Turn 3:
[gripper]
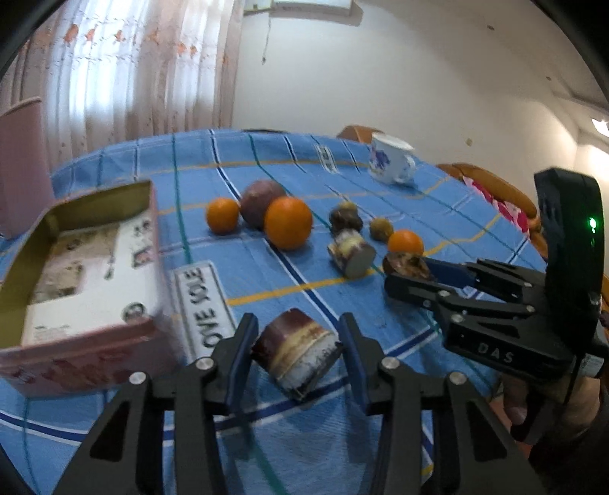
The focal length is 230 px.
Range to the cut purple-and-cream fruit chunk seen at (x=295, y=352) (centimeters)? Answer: 8.8
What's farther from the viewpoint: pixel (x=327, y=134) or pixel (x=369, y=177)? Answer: pixel (x=327, y=134)
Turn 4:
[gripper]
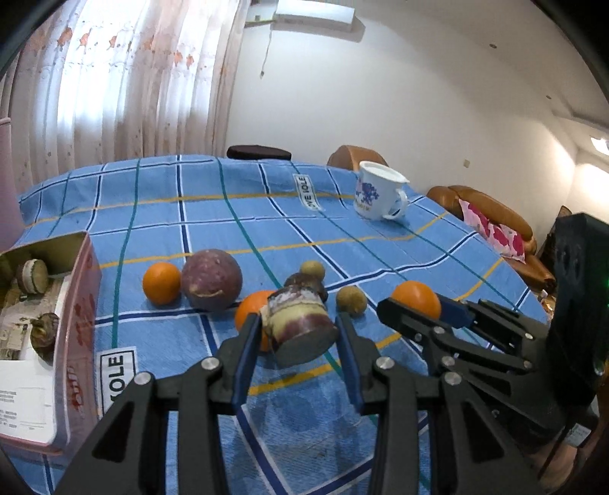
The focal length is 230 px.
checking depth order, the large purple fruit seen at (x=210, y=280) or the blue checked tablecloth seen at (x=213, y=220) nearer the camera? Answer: large purple fruit
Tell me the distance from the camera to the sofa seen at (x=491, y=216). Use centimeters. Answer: 191.6
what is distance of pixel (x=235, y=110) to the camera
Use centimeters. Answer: 208.0
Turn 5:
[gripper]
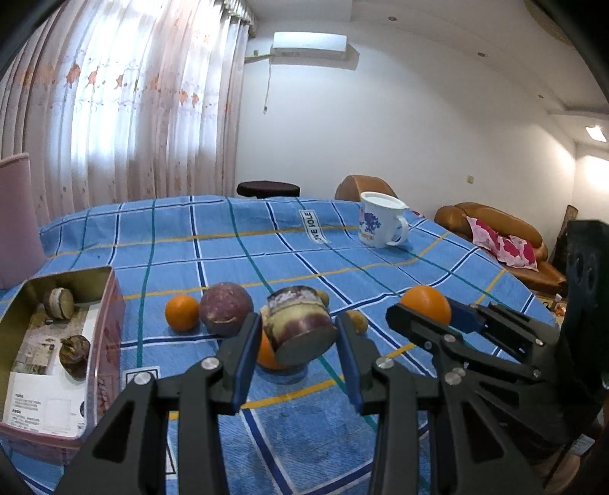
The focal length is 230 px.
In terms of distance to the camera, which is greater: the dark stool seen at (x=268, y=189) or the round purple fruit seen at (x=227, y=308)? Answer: dark stool
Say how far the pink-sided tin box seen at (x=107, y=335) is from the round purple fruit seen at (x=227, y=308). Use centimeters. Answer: 10.9
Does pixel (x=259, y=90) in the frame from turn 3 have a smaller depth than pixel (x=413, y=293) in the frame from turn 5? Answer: Nope
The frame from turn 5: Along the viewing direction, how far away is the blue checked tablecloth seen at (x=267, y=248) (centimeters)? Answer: 38.8
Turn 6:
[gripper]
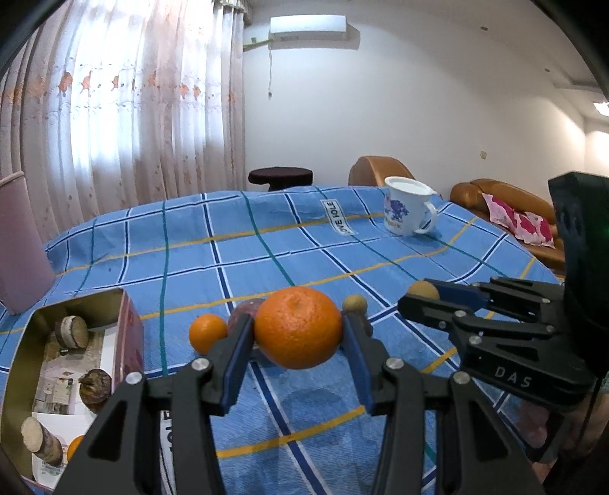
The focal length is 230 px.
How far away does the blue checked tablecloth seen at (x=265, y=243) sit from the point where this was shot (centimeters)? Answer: 36.4
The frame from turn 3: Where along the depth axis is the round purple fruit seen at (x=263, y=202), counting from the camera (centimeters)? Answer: 21.0
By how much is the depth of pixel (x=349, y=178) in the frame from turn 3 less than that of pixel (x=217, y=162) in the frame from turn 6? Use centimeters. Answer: 143.4
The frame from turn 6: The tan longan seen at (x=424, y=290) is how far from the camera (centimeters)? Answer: 14.6
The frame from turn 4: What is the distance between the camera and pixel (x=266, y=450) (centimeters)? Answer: 9.7
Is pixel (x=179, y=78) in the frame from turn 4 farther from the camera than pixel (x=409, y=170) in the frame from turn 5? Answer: Nope
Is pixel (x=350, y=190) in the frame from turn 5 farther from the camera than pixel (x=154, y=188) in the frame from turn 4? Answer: Yep
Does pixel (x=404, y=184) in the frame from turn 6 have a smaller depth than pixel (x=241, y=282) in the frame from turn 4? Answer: Nope
